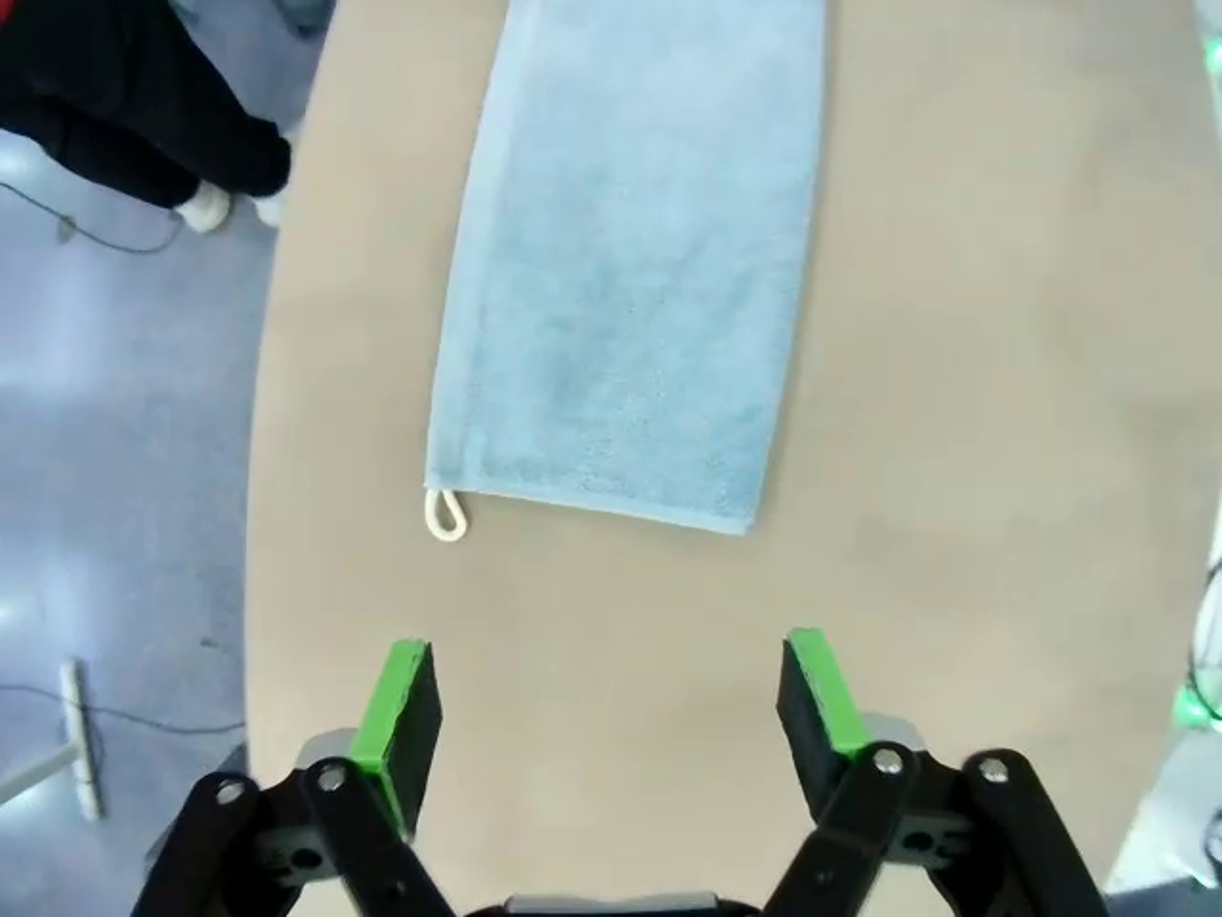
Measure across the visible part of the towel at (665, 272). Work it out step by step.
True span ≈ 17.8 cm
Edge pixels: (457, 244), (799, 291)
Span in pixels = √((799 - 457)² + (291 - 244)²) = 345 px
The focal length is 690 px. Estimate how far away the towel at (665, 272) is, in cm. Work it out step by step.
Distance = focal length × true span / span in pixels = 690 × 17.8 / 345 = 35.6 cm
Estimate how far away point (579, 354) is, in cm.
34.4
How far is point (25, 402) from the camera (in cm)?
134.7
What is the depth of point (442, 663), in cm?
36.2
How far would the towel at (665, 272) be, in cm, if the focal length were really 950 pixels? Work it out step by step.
Distance = focal length × true span / span in pixels = 950 × 17.8 / 345 = 49.0 cm
